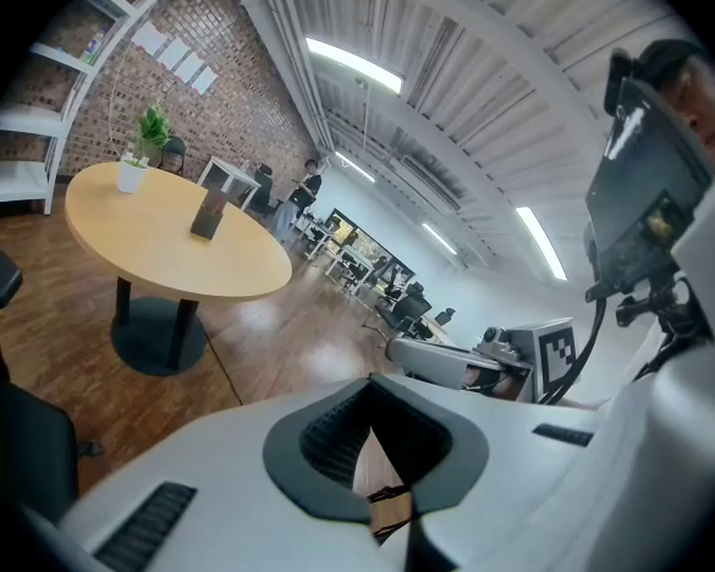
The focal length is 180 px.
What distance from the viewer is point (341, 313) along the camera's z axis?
2767 mm

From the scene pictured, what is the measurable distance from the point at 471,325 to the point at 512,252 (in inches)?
72.59

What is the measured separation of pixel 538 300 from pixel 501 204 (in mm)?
1862

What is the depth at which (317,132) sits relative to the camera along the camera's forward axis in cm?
365.3

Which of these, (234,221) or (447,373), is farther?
(234,221)

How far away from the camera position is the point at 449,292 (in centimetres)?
487.7

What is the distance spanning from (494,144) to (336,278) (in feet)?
12.141

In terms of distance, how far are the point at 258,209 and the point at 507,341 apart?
3770mm

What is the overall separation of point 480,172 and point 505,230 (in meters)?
0.940

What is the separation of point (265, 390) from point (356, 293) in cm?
333.6

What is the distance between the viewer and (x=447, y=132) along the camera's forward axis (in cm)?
183.7

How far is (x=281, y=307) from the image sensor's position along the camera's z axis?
6.003ft

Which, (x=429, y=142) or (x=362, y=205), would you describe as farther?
(x=362, y=205)

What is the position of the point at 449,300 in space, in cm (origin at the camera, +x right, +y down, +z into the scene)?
(252.6, 38.9, 473.5)

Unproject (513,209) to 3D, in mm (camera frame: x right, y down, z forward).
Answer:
(2285, -1141, 2082)

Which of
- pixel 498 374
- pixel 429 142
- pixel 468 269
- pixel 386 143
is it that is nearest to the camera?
pixel 498 374

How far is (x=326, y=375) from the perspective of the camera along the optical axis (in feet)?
4.700

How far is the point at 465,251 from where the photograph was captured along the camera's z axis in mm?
4581

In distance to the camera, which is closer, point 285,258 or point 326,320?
point 285,258

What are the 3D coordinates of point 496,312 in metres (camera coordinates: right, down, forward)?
(2.858, 0.543, 3.202)

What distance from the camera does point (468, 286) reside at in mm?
4307

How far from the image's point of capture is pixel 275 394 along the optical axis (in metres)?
0.987

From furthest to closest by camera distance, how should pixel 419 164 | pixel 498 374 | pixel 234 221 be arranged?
1. pixel 419 164
2. pixel 234 221
3. pixel 498 374
